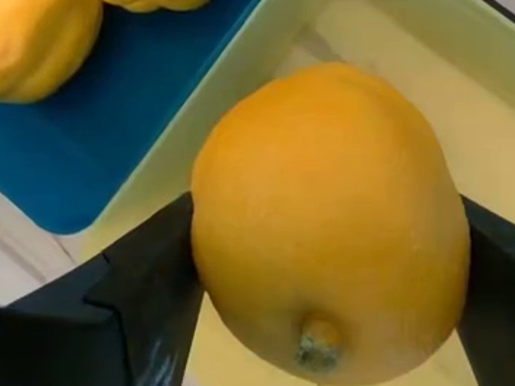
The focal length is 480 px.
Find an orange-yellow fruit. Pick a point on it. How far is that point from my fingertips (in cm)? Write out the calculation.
Where the fingertips would meet: pixel (321, 216), depth ≈ 10.9 cm
Orange-yellow fruit: pixel (331, 230), depth ≈ 6.8 cm
Ahead = object depth − fingertip depth = 6.8 − 10.9 = -4.1 cm
Right of the fingertips ≈ -0.3 cm
Down from the fingertips ≈ -0.5 cm
Straight-line distance = √(ahead² + right² + down²) = √((-4.1)² + (-0.3)² + (-0.5)²) = 4.1 cm
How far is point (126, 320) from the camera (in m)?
0.063
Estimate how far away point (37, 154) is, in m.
0.240
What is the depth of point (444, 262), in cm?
7.5
